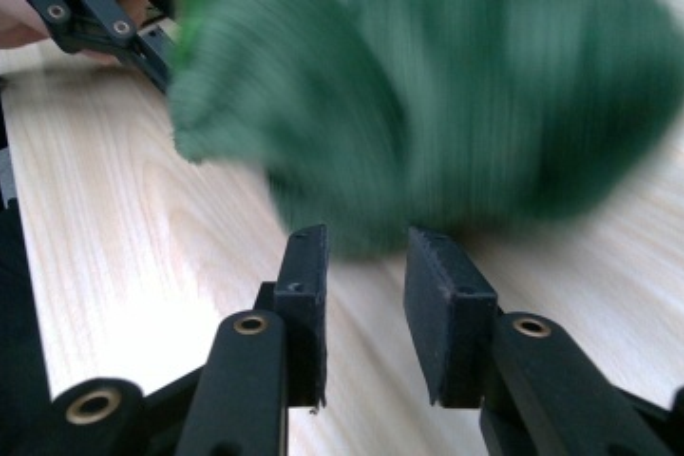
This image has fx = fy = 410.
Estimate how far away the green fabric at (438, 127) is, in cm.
12.3
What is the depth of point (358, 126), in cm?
12.0
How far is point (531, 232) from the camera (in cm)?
15.3
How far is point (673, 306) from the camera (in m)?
0.129
